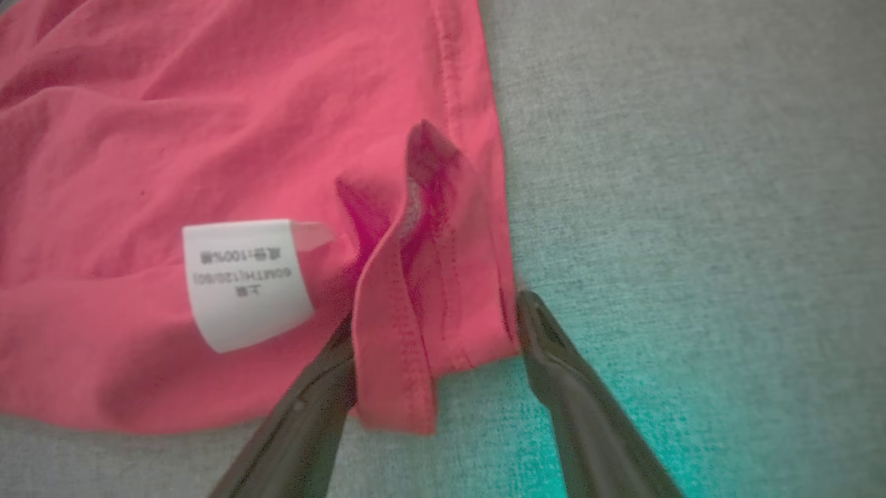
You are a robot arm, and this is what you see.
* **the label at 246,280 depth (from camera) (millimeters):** 78
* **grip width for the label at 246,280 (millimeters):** 25
